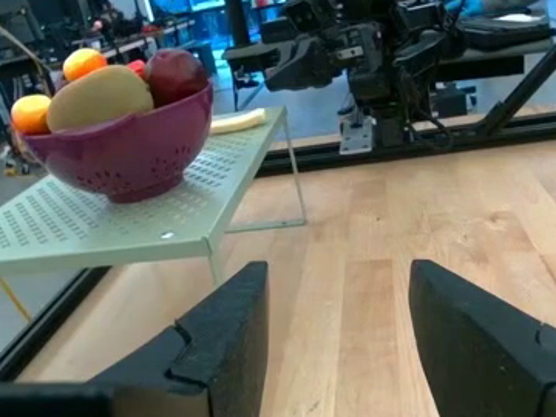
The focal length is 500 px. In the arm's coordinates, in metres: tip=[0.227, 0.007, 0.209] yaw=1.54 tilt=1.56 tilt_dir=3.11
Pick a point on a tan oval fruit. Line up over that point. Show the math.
Tan oval fruit: at (101, 96)
Where the gripper would land: below the image
Offset right in the image ≈ -0.132 m
Offset up in the image ≈ 0.229 m
Image right, in the arm's axes = (cos(yaw), sin(yaw)) = (cos(1.54), sin(1.54)) = (0.031, 1.000)
Image up, in the arm's axes = (-sin(yaw), cos(yaw)) = (-1.000, 0.031)
Move = offset right × image right + offset up × image up = -0.132 × (0.031, 1.000) + 0.229 × (-1.000, 0.031) = (-0.233, -0.125) m
Target = tip + move = (0.227, 0.007) + (-0.233, -0.125) = (-0.006, -0.118) m
Distance to move = √((-0.233)² + (-0.125)²) = 0.264 m
Lined up before the move (within 0.02 m)? 0.264 ≥ 0.02, so no
